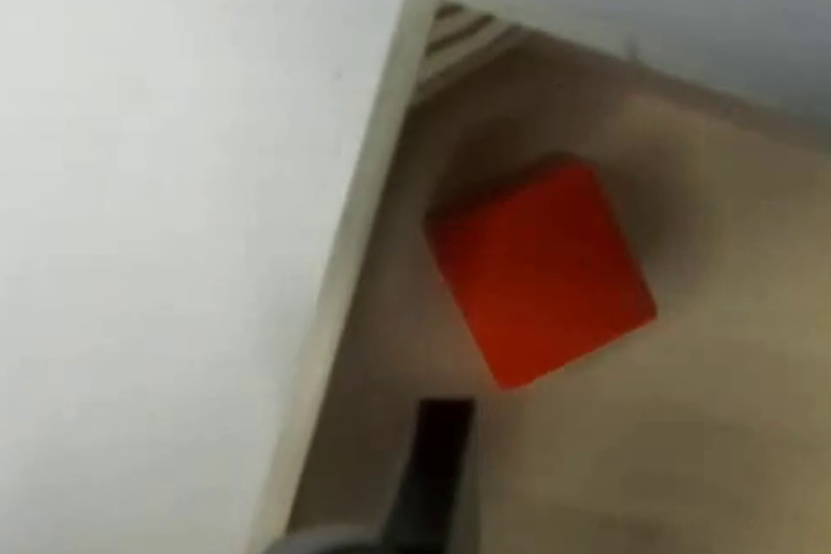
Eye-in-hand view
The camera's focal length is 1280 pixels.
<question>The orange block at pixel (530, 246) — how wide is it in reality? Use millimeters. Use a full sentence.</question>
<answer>To fit around the orange block at pixel (530, 246), the fingers should spread 30mm.</answer>
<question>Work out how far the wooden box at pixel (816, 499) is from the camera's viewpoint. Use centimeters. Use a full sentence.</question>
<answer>The depth of the wooden box at pixel (816, 499) is 25.7cm.</answer>
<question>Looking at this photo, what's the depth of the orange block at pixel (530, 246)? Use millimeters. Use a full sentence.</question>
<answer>Seen from the camera, the orange block at pixel (530, 246) lies at a depth of 213mm.</answer>
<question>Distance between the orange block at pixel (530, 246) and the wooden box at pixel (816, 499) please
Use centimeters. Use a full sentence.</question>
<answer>The segment joining the orange block at pixel (530, 246) and the wooden box at pixel (816, 499) has a length of 8.6cm.</answer>
